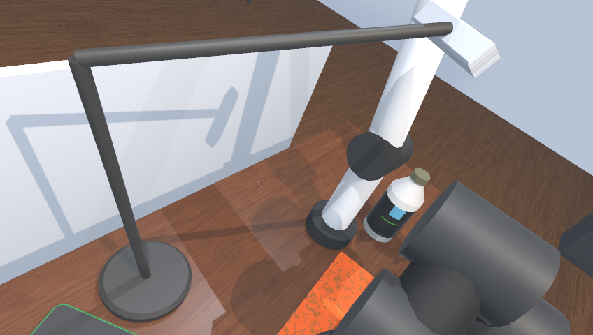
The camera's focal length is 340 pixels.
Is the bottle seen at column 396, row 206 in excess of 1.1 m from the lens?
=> nope
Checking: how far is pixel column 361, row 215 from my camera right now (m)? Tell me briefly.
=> The depth is 0.696 m.
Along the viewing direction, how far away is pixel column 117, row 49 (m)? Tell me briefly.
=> That's 0.232 m.
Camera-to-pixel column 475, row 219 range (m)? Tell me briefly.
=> Looks like 0.311 m.
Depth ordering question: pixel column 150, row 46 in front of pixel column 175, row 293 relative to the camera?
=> yep
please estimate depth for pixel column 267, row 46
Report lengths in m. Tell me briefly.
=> 0.261 m.
